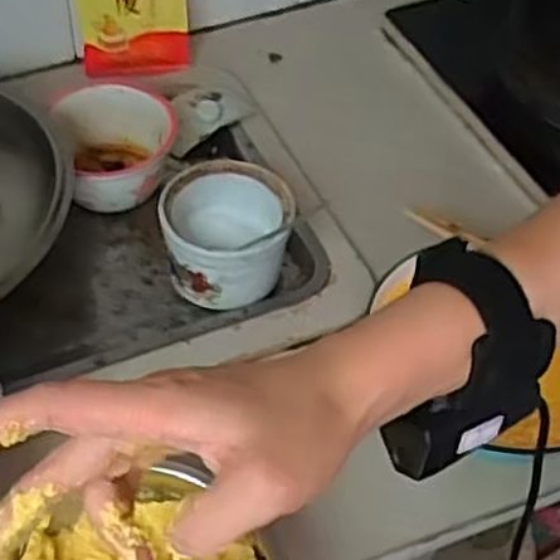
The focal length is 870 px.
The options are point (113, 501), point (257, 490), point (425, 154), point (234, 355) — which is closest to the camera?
point (257, 490)

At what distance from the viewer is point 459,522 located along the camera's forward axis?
1.965 feet

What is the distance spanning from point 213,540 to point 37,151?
1.675 feet

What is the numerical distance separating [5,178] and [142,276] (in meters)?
0.141

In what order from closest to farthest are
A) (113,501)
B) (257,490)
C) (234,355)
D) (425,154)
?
(257,490) < (113,501) < (234,355) < (425,154)

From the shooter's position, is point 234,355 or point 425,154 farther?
point 425,154

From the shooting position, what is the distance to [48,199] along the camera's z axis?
2.258ft

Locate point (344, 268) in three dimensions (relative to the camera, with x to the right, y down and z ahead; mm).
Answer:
(52, -8, 735)

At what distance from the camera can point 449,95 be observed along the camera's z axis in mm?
924

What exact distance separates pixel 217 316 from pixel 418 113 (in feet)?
1.142

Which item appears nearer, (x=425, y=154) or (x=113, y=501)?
(x=113, y=501)

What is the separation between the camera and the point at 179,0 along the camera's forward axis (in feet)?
2.976

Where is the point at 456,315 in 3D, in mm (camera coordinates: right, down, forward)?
(65, 14, 334)

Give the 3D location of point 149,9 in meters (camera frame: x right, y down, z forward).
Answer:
(-0.134, -0.269, 0.894)

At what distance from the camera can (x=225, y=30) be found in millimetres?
964

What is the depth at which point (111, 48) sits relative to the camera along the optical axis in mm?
897

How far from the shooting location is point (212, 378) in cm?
31.0

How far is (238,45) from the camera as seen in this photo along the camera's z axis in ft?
3.139

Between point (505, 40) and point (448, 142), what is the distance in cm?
13.0

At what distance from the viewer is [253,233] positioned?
720 millimetres

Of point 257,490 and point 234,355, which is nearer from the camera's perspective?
point 257,490

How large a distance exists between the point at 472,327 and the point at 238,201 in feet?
1.438

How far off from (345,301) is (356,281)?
2.4 centimetres
